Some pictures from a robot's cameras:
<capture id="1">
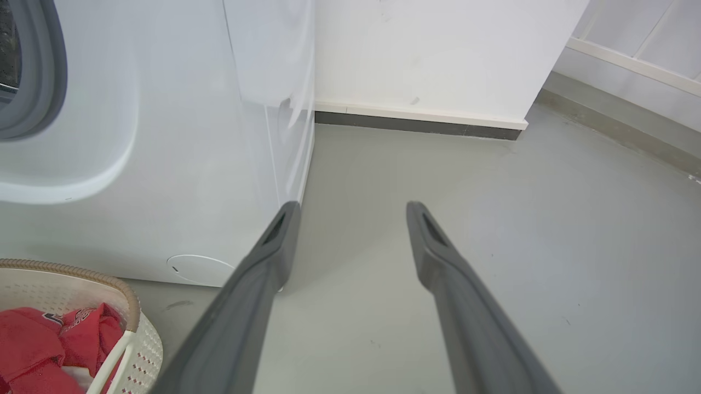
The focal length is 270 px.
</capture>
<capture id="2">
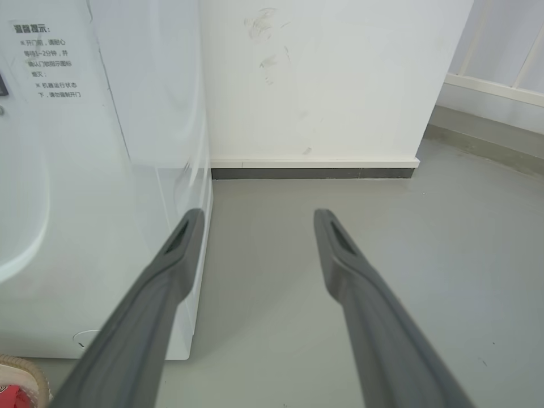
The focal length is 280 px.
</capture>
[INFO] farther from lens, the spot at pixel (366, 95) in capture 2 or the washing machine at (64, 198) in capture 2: the spot at pixel (366, 95) in capture 2
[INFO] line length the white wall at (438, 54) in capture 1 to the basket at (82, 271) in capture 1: 88 cm
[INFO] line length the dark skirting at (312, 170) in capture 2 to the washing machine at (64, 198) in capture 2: 80 cm
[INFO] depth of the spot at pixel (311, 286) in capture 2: 65 cm
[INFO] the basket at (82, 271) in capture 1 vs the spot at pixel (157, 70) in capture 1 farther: the basket at (82, 271) in capture 1
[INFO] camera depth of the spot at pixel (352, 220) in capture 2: 83 cm
